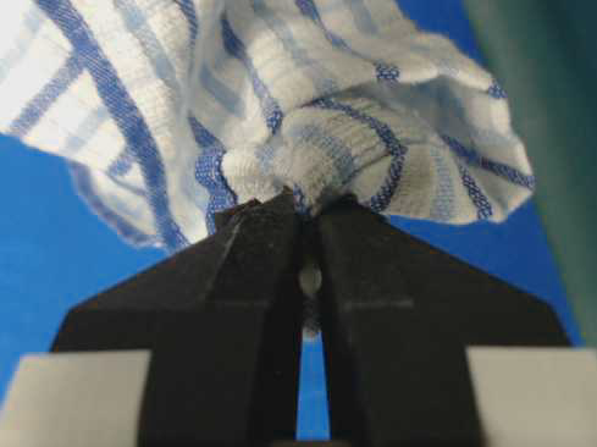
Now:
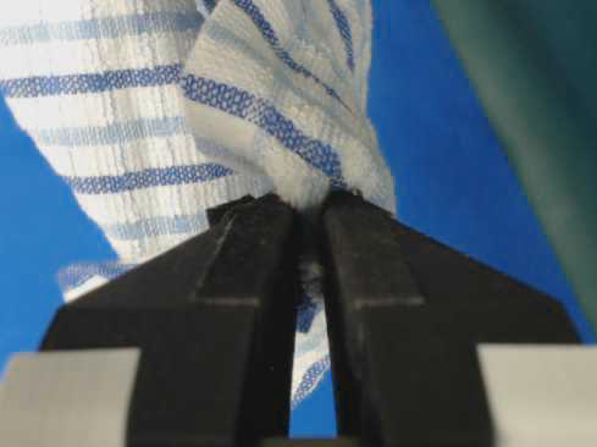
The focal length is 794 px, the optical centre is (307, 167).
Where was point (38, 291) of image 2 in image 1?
[13, 192]
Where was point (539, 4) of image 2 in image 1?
out of view
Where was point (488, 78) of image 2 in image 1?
[480, 11]
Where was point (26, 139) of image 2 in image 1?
hidden
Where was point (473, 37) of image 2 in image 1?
out of view
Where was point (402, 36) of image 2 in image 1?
out of view
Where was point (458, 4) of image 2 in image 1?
out of view
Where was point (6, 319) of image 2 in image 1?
out of view
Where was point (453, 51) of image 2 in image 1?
out of view
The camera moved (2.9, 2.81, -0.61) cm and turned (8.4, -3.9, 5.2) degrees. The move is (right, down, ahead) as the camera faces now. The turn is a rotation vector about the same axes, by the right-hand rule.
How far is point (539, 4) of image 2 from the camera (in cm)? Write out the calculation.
Match in image 1: out of view, so can't triangulate
Estimated depth ~ 60.3 cm
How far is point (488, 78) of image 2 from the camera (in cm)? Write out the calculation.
Match in image 1: (480, 11)
Lens distortion: small
Corrected for the turn = (480, 11) rotated by (-8.4, 3.9, -5.2) degrees = (524, 110)
Parallax in x = 524 - 488 = 36 px
Pixels from centre = 524 - 307 = 217 px
Depth = (focal length * move right - pixels from centre * move ahead) / parallax = (794 * 2.9 - 217 * (-0.61)) / 36 = (2302.6 - (-132.37)) / 36 = 2434.97 / 36 = 67.6 cm
